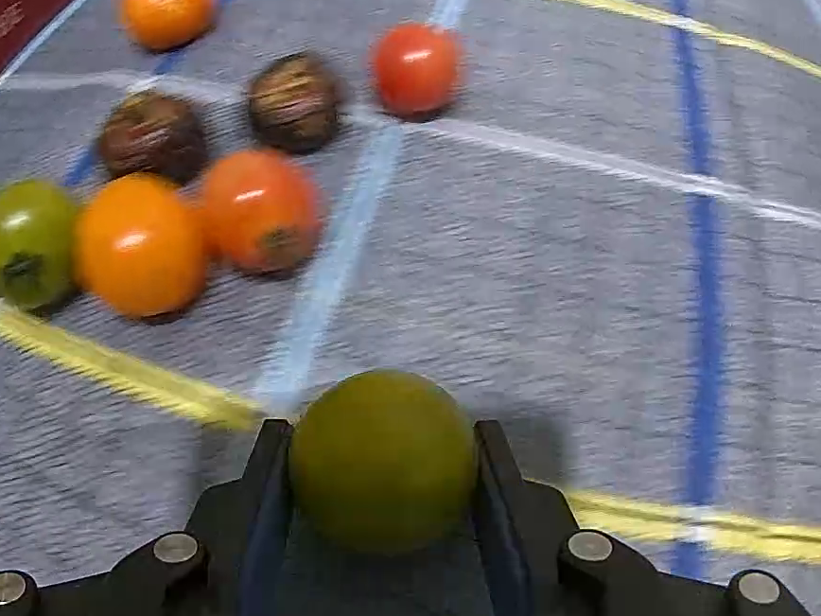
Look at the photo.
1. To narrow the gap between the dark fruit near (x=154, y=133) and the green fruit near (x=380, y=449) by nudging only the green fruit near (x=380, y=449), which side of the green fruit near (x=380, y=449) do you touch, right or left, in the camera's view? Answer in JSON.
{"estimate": "right"}
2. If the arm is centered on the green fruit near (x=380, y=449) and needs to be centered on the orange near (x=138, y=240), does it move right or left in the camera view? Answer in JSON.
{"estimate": "left"}
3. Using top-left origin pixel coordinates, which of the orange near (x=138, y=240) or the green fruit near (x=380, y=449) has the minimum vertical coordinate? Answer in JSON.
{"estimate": "the orange"}
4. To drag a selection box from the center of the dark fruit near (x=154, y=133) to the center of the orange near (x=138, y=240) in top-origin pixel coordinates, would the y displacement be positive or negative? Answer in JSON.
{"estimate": "positive"}
